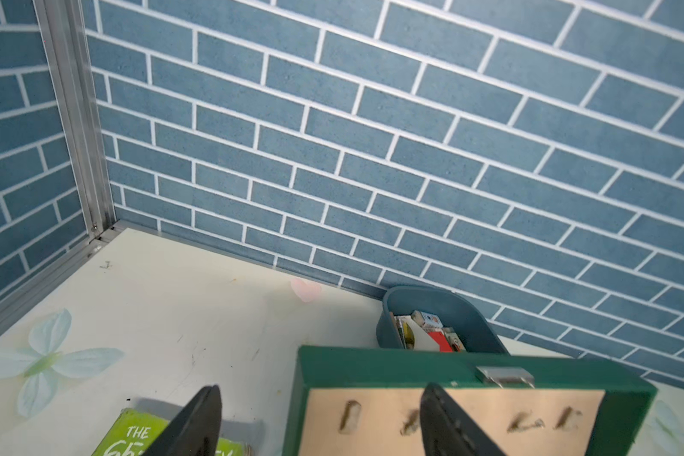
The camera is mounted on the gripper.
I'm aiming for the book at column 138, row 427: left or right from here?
Easy: left.
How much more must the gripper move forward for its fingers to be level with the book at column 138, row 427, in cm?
The book at column 138, row 427 is 9.2 centimeters ahead.
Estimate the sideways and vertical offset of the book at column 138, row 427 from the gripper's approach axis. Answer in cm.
Go 16.2 centimeters to the left and 17.9 centimeters down.
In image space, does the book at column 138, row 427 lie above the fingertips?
No.
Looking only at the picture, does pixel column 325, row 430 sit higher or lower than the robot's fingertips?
Pixel column 325, row 430 is lower in the picture.
